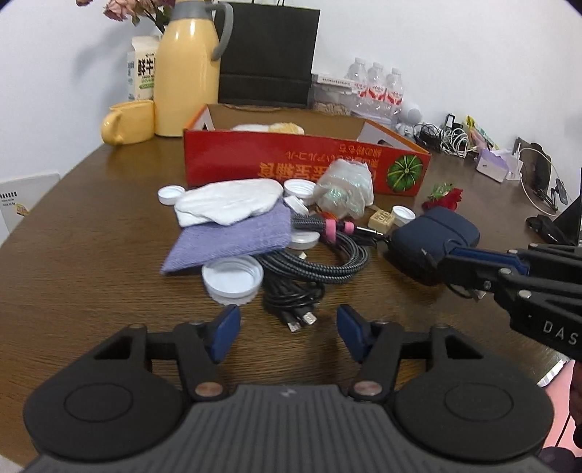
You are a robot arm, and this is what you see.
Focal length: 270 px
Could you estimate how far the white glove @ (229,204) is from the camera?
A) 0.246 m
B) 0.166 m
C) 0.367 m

A) 0.246 m

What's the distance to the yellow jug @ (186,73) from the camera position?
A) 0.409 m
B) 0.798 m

A) 0.409 m

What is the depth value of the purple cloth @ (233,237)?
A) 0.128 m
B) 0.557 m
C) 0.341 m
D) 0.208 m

D) 0.208 m

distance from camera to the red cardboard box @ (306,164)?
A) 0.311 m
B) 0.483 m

A) 0.311 m

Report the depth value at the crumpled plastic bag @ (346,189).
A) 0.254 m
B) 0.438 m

A) 0.254 m

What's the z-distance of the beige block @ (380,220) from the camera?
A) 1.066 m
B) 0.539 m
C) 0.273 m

C) 0.273 m

